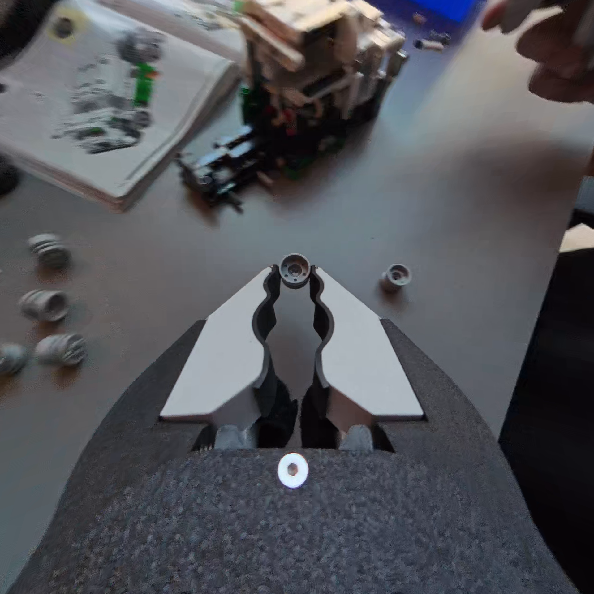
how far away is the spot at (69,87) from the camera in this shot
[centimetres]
22.7 cm or so.
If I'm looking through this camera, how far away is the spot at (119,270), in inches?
Depth: 7.1 in.
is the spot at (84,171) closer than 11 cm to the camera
No.
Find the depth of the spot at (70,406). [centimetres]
Looks like 15.0 cm.
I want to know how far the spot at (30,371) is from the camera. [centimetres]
15.5 cm from the camera.
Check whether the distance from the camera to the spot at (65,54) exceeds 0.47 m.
No.
